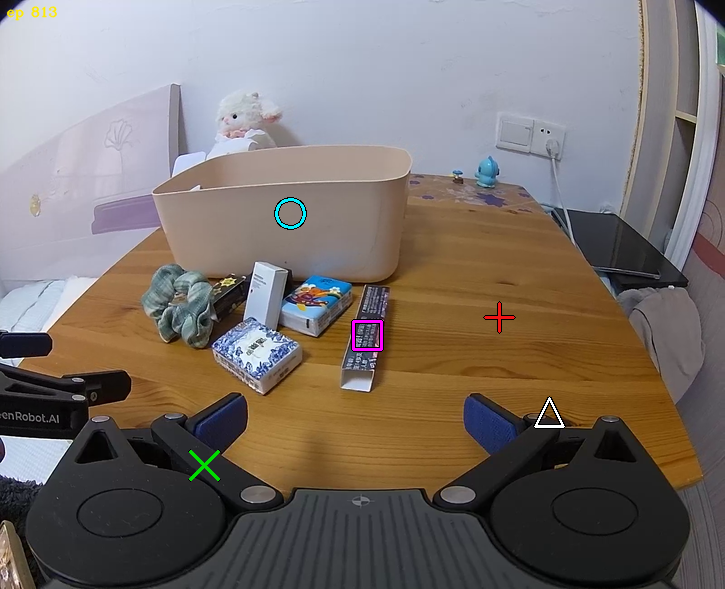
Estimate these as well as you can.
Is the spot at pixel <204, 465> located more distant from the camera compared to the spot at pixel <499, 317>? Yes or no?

no

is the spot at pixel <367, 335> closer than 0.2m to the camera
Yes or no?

no

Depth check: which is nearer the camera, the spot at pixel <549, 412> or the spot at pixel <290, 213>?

the spot at pixel <549, 412>

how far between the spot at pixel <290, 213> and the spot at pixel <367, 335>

0.14m

